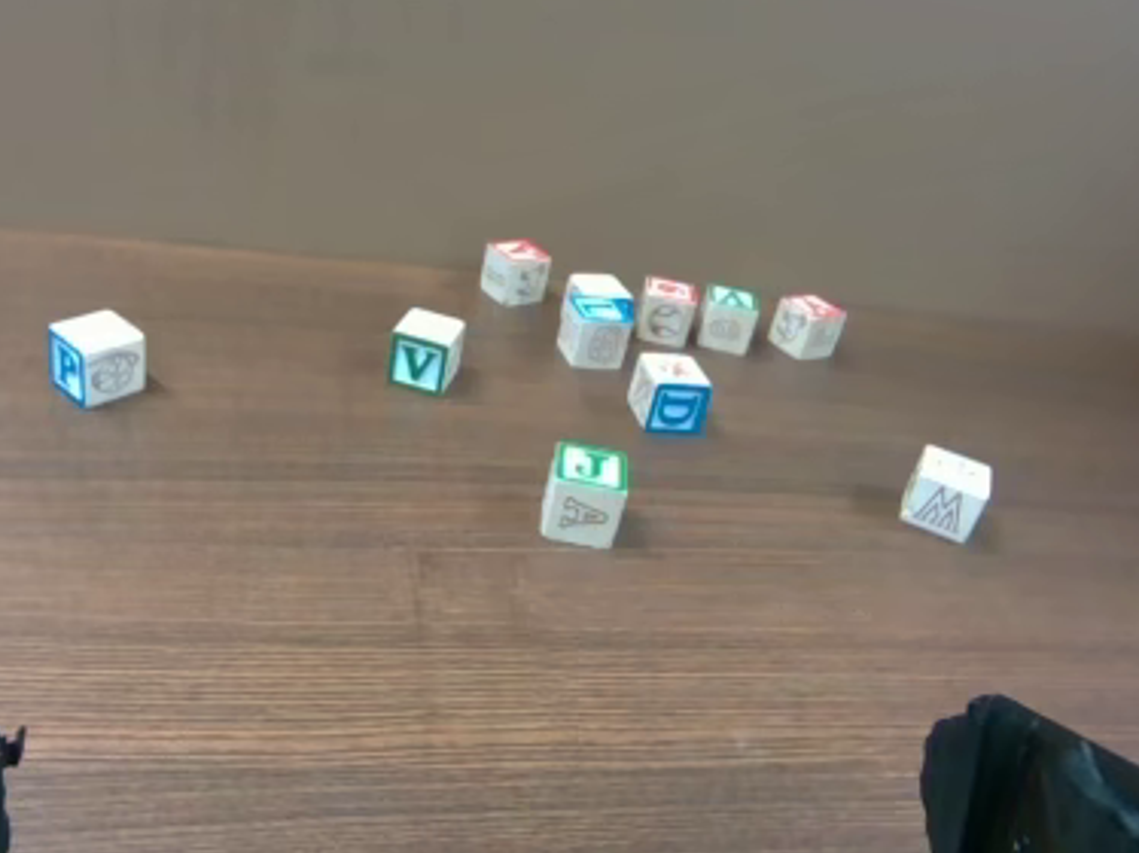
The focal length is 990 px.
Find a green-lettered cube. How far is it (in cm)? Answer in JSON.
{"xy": [424, 348], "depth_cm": 48.1}
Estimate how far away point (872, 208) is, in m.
0.65
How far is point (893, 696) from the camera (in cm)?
36.2
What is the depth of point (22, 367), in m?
0.45
